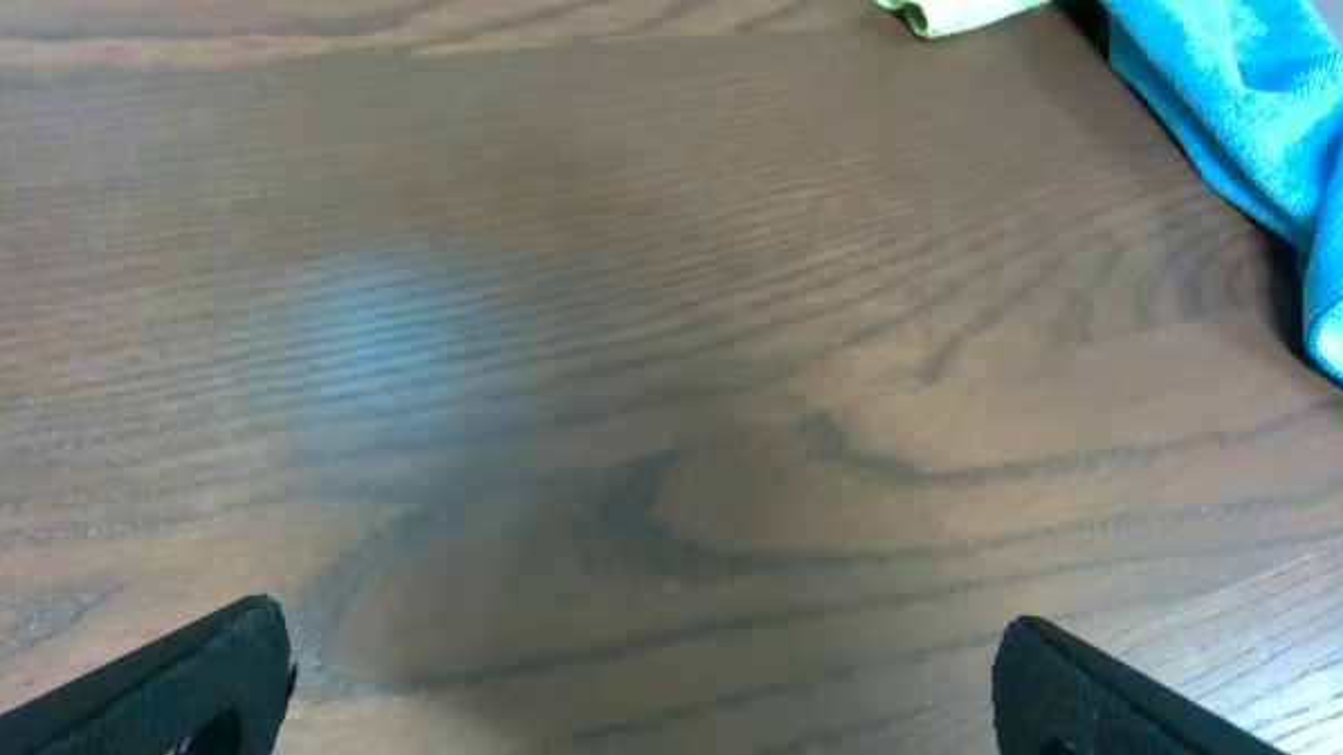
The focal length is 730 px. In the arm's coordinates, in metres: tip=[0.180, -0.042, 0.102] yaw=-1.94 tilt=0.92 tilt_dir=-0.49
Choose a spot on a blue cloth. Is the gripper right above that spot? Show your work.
Blue cloth: pixel (1245, 77)
Spot straight below the gripper: (571, 724)
Error right in the picture ≈ 0.287 m
Error up in the picture ≈ 0.270 m
Picture right, in the arm's axes = (cos(yaw), sin(yaw)) = (cos(-1.94), sin(-1.94)) = (-0.361, -0.933)
Picture up, in the arm's axes = (-sin(yaw), cos(yaw)) = (0.933, -0.361)
Move = error right × picture right + error up × picture up = 0.287 × (-0.361, -0.933) + 0.270 × (0.933, -0.361) = (0.148, -0.365) m
New position = tip + move = (0.180, -0.042) + (0.148, -0.365) = (0.328, -0.407) m
Length of the move = √(0.148² + (-0.365)²) = 0.394 m
Lined up (within 0.02 m)? 0.394 ≥ 0.02, so no
